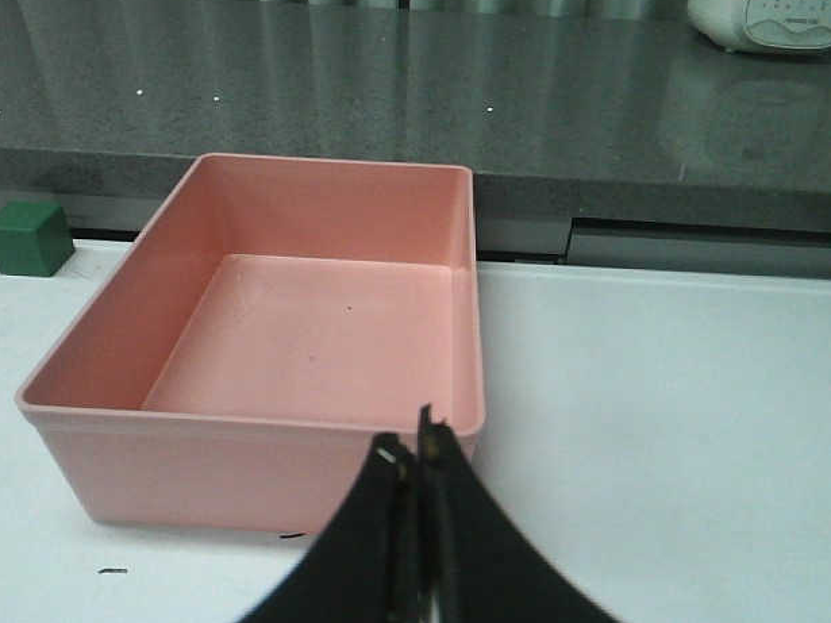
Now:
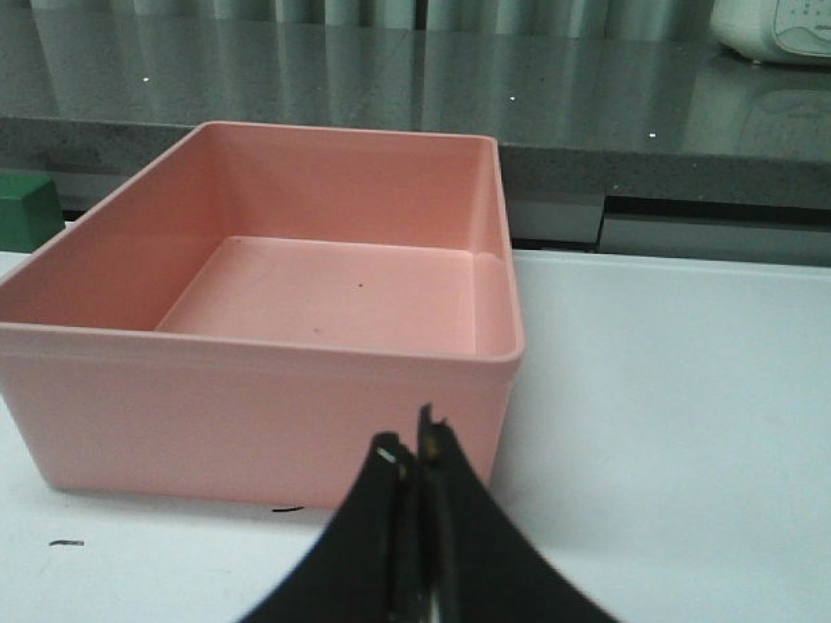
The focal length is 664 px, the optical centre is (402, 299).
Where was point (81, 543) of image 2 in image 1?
[125, 571]
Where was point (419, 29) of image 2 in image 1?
[402, 7]
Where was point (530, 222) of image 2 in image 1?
[504, 237]
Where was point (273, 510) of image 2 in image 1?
[281, 536]
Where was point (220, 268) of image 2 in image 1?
[222, 291]
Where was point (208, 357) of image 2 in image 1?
[225, 432]
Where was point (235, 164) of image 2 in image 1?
[231, 192]
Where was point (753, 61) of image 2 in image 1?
[726, 49]
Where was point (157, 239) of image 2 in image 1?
[166, 280]
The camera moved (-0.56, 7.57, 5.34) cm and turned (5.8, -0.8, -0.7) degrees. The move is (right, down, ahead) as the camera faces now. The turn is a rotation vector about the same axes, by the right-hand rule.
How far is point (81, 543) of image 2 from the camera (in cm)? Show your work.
Match in image 1: (125, 571)
Lens distortion: small
Without the rotation = (125, 571) rotated by (-5.8, 0.8, 0.7) degrees = (119, 648)
Parallax in y = 648 − 543 = 105 px
Pixels from centre = 648 − 299 = 349 px
Depth = (focal length × move down − pixels from centre × move ahead) ÷ parallax = (664 × 7.57 − 349 × 5.34) ÷ 105 = (5026.48 − 1863.66) ÷ 105 = 3162.82 ÷ 105 = 30.1 cm
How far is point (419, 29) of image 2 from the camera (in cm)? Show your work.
Match in image 1: (402, 7)
Lens distortion: small
Without the rotation = (402, 7) rotated by (-5.8, 0.8, 0.7) degrees = (414, 84)
Parallax in y = 84 − 29 = 55 px
Pixels from centre = 84 − 299 = -215 px
Depth = (focal length × move down − pixels from centre × move ahead) ÷ parallax = (664 × 7.57 − (-215) × 5.34) ÷ 55 = (5026.48 − (-1148.1)) ÷ 55 = 6174.58 ÷ 55 = 112.3 cm
